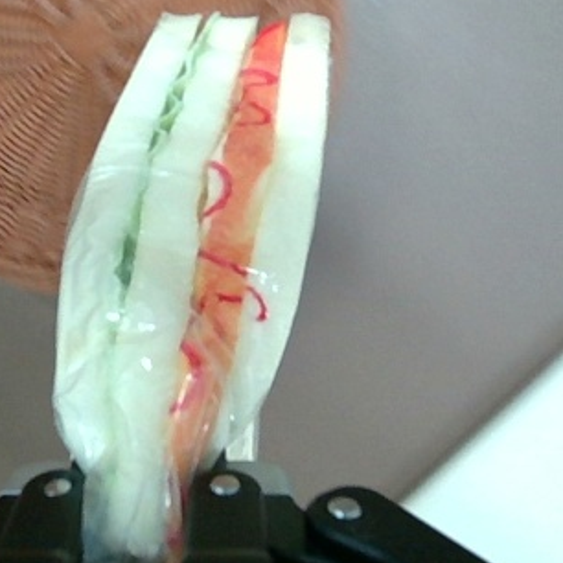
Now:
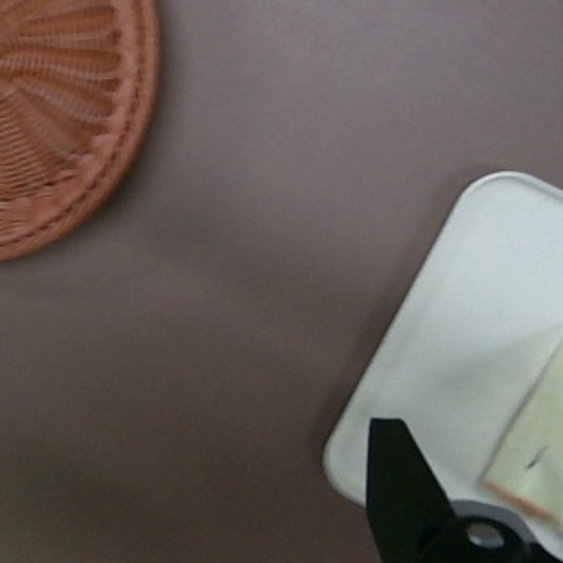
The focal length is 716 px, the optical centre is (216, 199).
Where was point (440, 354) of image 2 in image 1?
[503, 485]
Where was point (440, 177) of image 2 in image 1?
out of view
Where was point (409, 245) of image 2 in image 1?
[508, 373]
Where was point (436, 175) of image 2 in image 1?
[562, 311]
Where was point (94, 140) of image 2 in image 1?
hidden
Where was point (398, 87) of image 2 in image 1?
[554, 211]
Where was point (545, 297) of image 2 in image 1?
out of view
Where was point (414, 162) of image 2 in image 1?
[544, 293]
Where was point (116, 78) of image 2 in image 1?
hidden
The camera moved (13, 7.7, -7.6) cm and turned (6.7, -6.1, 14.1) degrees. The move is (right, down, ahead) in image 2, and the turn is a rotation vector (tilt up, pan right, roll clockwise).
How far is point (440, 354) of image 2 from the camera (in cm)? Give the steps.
Same point in image 1: (503, 485)
Lens distortion: small
Without the rotation = (503, 485) rotated by (-6.7, 6.1, -14.1) degrees = (693, 507)
Shift in x = 693 - 440 = 253 px
Pixels from centre = 693 - 216 = 477 px
Depth = (focal length * move right - pixels from centre * move ahead) / shift = (716 * 13 - 477 * (-7.6)) / 253 = (9308 - (-3625.2)) / 253 = 12933.2 / 253 = 51.1 cm
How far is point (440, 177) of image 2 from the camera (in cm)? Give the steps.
Same point in image 1: out of view, so can't triangulate
Depth ~ 49.4 cm
